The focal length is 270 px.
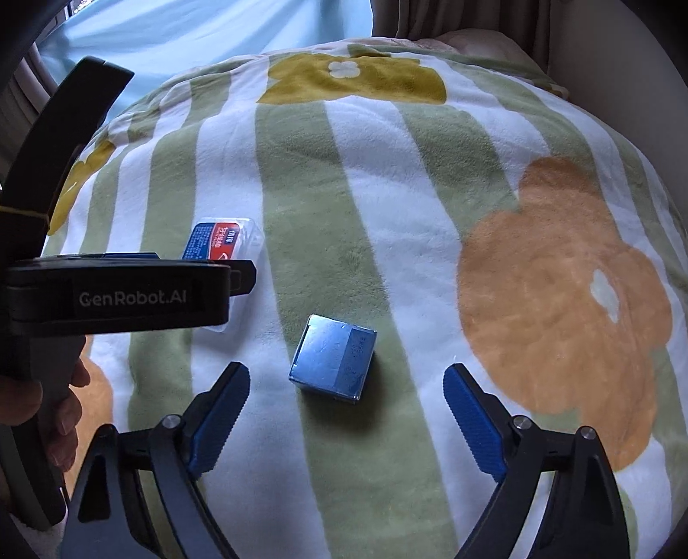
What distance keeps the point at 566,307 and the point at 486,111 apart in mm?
210

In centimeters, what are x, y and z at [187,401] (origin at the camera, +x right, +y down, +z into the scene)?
(-10.5, 8.0, 14.0)

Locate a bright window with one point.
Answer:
(193,30)

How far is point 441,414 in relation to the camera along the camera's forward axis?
13.0 centimetres

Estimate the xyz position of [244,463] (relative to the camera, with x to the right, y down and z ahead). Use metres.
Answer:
(-0.059, 0.108, 0.121)

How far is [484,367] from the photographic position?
14.0cm

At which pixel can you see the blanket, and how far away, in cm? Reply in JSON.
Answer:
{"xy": [431, 171], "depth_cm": 19.9}

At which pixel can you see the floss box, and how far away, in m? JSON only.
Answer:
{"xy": [223, 239], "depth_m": 0.164}

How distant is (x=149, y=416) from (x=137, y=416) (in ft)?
0.05

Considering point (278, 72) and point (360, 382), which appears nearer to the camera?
point (360, 382)

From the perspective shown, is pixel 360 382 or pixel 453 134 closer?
pixel 360 382

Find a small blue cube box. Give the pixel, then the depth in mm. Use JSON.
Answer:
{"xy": [332, 358], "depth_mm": 128}

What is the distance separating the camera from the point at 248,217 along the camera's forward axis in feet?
0.66

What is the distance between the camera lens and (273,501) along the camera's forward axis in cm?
10.8

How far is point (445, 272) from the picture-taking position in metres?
0.17

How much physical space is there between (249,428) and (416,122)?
0.28 metres

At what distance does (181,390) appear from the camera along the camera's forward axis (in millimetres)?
145

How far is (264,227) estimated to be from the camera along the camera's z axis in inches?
7.68

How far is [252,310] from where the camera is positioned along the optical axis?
0.559 ft

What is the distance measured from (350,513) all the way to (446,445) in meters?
0.07

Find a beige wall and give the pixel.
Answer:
[625,64]

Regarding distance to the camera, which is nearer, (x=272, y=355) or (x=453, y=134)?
(x=272, y=355)
